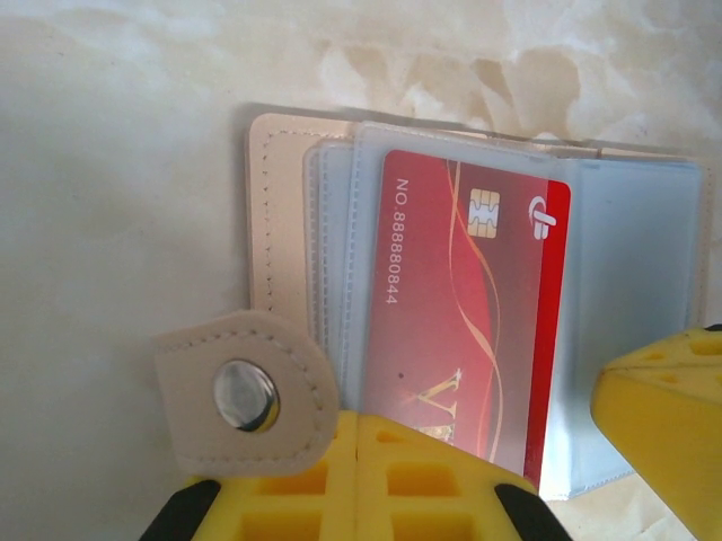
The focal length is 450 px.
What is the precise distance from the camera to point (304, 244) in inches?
3.62

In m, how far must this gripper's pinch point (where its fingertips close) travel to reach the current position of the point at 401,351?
0.020

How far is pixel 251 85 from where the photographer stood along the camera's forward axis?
8.8cm

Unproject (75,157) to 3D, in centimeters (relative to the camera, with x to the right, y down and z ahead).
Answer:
(-4.8, -2.0, 7.5)

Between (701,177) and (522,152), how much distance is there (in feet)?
0.287

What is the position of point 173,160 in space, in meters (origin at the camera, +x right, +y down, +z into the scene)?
(-0.034, -0.021, 0.082)

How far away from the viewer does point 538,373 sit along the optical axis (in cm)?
11.5

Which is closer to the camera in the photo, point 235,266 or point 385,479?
point 385,479

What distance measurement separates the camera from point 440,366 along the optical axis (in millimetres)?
101

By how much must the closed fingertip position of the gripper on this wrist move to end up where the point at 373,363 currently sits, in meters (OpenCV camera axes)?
(0.004, -0.015, 0.001)

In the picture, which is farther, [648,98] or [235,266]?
[648,98]

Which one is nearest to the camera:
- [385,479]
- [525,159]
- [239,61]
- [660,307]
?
[385,479]

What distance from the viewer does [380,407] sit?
0.317 feet

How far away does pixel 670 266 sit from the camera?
0.144 metres

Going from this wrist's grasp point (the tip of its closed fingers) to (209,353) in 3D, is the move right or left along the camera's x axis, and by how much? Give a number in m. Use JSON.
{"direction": "left", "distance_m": 0.020}

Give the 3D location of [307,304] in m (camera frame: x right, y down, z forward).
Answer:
(-0.009, 0.006, 0.092)

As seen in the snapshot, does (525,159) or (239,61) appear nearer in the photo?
(239,61)

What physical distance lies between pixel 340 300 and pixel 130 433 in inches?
1.85

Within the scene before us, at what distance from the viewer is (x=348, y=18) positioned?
9.6 cm

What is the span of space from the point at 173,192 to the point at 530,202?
8.3cm

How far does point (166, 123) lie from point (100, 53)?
15 millimetres

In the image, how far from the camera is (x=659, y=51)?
0.146m

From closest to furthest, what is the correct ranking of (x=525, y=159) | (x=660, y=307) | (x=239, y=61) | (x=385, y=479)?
1. (x=385, y=479)
2. (x=239, y=61)
3. (x=525, y=159)
4. (x=660, y=307)

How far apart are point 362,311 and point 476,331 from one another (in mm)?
30

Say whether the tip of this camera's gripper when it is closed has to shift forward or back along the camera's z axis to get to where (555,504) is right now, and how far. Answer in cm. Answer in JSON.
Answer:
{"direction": "forward", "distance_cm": 4.1}

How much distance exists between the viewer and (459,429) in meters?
0.105

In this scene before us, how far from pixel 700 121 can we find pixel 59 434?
0.697 feet
